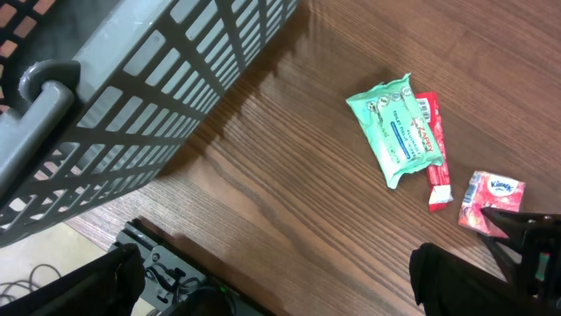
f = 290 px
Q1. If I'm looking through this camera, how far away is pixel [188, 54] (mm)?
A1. about 182 millimeters

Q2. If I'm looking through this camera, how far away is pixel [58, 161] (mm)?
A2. about 149 millimeters

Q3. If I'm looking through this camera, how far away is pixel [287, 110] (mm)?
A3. about 377 millimeters

